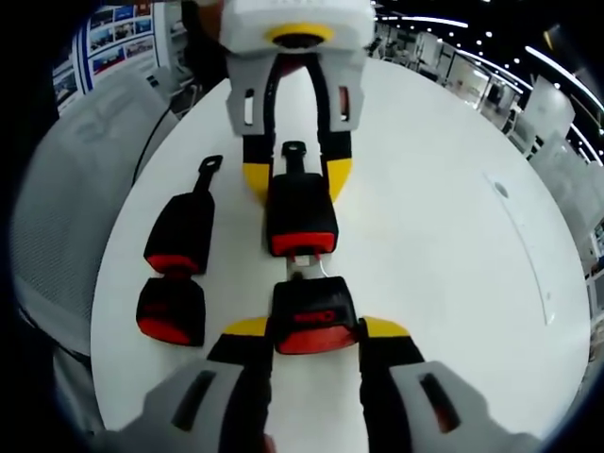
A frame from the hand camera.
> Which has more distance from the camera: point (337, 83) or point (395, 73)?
Point (395, 73).
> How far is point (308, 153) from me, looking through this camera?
23.1cm.
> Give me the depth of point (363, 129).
27.9cm.
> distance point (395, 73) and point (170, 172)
113.0cm.
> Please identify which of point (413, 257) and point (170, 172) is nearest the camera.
Point (413, 257).
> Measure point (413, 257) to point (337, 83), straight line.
15.3cm.
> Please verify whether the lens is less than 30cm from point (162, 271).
Yep.
